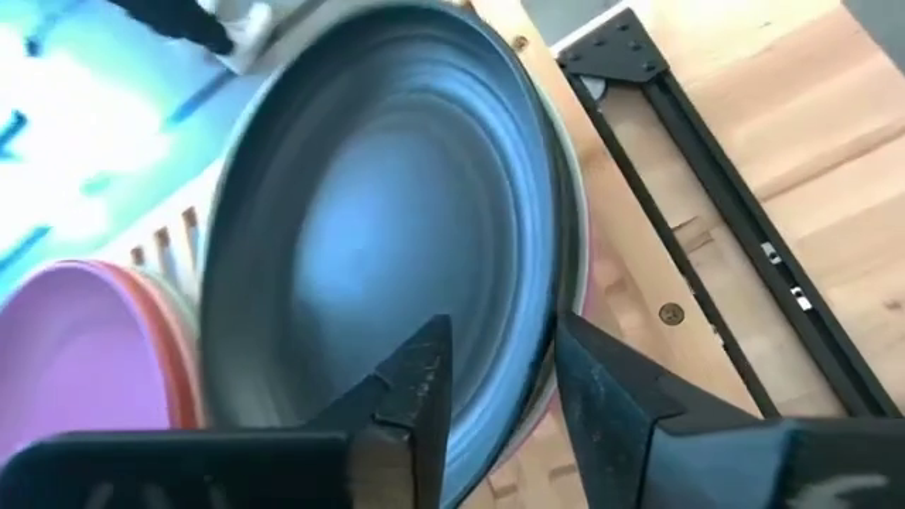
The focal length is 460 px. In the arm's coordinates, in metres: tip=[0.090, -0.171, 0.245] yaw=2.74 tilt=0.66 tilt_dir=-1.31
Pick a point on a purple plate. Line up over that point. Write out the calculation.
Purple plate: pixel (79, 368)
Going straight down, the gripper lands at: (627, 326)
Offset right in the image ≈ -0.279 m
Offset up in the image ≈ -0.025 m
Image right, in the arm's axes = (cos(yaw), sin(yaw)) = (cos(2.74), sin(2.74)) = (-0.920, 0.391)
Image up, in the arm's axes = (-sin(yaw), cos(yaw)) = (-0.391, -0.920)
Move = offset right × image right + offset up × image up = -0.279 × (-0.920, 0.391) + (-0.025) × (-0.391, -0.920) = (0.266, -0.086) m
New position = tip + move = (0.090, -0.171) + (0.266, -0.086) = (0.356, -0.257) m
Length of the move = √(0.266² + (-0.086)²) = 0.280 m
Already lined up (within 0.02 m)? 0.280 ≥ 0.02, so no
